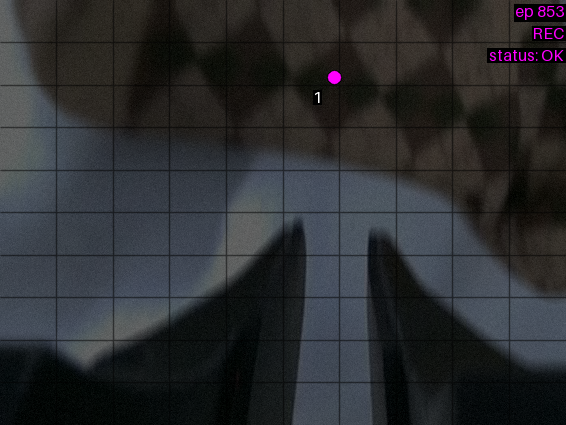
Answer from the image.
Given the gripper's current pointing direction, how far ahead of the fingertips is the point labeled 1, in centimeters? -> 7
